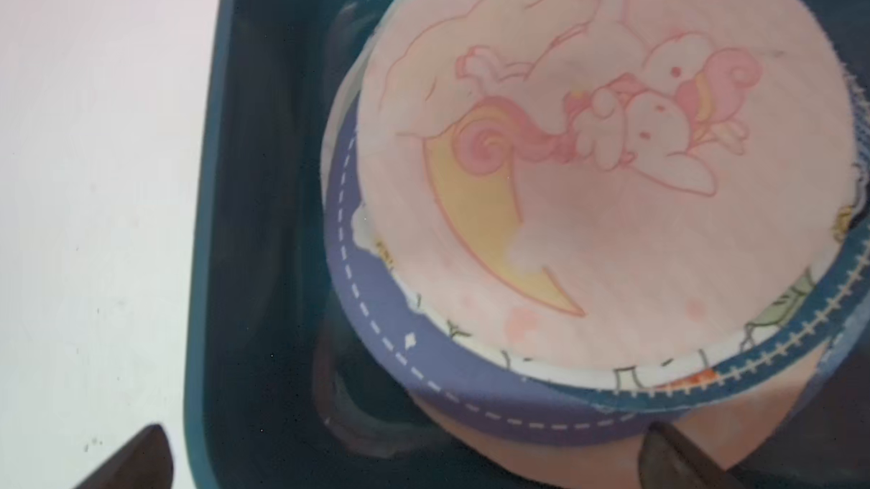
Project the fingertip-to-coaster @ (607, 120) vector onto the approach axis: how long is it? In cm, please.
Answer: 11.0
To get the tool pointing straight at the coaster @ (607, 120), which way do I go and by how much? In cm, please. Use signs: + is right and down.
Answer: [7.3, -2.4]
